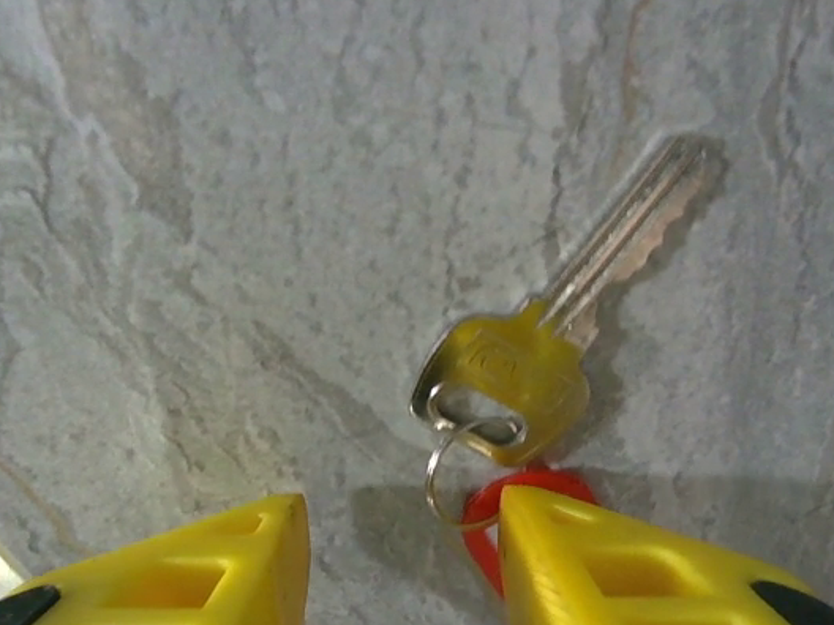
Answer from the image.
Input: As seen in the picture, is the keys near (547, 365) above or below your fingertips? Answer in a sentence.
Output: In the picture, the keys near (547, 365) is above the fingertips.
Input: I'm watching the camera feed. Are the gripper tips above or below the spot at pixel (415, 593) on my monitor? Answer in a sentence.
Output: In the image, the gripper tips are above the spot at pixel (415, 593).
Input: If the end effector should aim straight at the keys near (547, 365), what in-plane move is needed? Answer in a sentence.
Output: You'd go 2.0 cm right and 2.4 cm up.
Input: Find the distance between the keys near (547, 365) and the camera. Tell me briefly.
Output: 8.8 cm.
